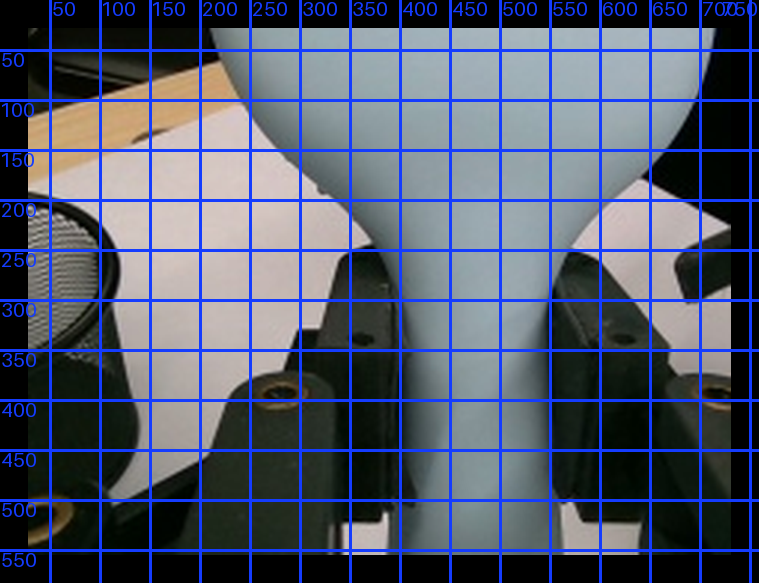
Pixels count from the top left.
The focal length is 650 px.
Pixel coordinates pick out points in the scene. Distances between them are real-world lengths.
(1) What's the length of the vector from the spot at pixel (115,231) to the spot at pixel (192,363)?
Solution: 10.6 centimetres.
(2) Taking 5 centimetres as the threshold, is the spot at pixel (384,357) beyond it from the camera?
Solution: Yes.
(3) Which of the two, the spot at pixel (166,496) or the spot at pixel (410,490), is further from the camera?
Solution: The spot at pixel (410,490).
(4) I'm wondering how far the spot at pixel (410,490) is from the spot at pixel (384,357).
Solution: 2.6 centimetres.
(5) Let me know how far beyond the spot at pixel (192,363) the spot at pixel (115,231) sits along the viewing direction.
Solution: 5.6 centimetres.
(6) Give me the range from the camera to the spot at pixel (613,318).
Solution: 8.4 centimetres.
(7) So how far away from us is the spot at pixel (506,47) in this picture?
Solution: 7.2 centimetres.
